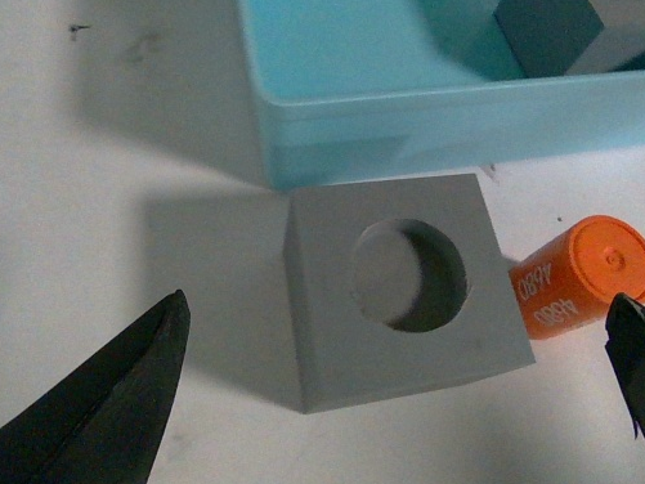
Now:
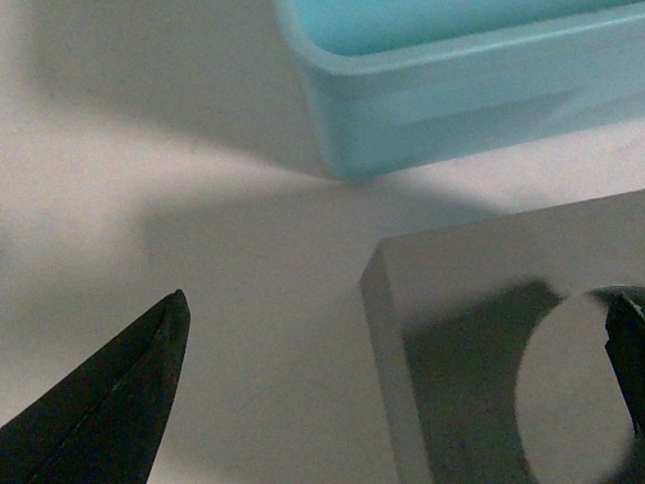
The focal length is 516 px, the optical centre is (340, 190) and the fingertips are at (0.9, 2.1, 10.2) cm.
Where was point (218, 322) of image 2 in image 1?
[190, 271]
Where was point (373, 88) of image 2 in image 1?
[295, 116]
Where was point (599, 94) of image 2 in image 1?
[426, 141]
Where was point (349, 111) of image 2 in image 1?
[281, 130]
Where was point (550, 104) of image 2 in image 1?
[398, 145]
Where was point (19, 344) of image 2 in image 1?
[60, 279]
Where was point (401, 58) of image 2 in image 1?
[312, 100]
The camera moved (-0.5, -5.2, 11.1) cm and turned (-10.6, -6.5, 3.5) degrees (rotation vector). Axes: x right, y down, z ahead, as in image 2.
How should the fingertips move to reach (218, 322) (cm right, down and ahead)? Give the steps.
Match in image 1: (190, 271)
Lens distortion: small
With the camera's turn undone = (190, 271) rotated by (10.6, 6.5, -3.5) degrees = (255, 181)
Parallax in y = 181 - 322 = -141 px
Pixels from centre = 181 - 190 = -9 px
Depth = (focal length · move down - pixels from centre · move ahead) / parallax = (516 · (-5.2) - (-9) · 11.1) / (-141) = (-2683.2 - (-99.9)) / (-141) = -2583.3 / (-141) = 18.3 cm
Right of the camera = (x - centre x) · depth / focal length = (218 - 340) · 18.3 / 516 = -4.3 cm
Down from the camera = (y - centre y) · depth / focal length = (322 - 190) · 18.3 / 516 = 4.7 cm
From the fingertips = (right, down, depth) - fingertips = (-4.3, 4.7, 18.3) - (0.9, 2.1, 10.2) = (-5.2, 2.6, 8.1) cm
Between the fingers? no
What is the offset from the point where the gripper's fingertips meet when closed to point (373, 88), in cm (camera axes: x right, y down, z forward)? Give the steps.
Match in image 1: (295, 116)
Lens distortion: small
With the camera's turn undone = (295, 116) rotated by (10.6, 6.5, -3.5) degrees = (345, 16)
Parallax in y = 16 - 88 = -72 px
Pixels from centre = 16 - 190 = -174 px
Depth = (focal length · move down - pixels from centre · move ahead) / parallax = (516 · (-5.2) - (-174) · 11.1) / (-72) = (-2683.2 - (-1931.4)) / (-72) = -751.8 / (-72) = 10.4 cm
Right of the camera = (x - centre x) · depth / focal length = (373 - 340) · 10.4 / 516 = 0.7 cm
Down from the camera = (y - centre y) · depth / focal length = (88 - 190) · 10.4 / 516 = -2.1 cm
From the fingertips = (right, down, depth) - fingertips = (0.7, -2.1, 10.4) - (0.9, 2.1, 10.2) = (-0.2, -4.2, 0.2) cm
Between the fingers? no
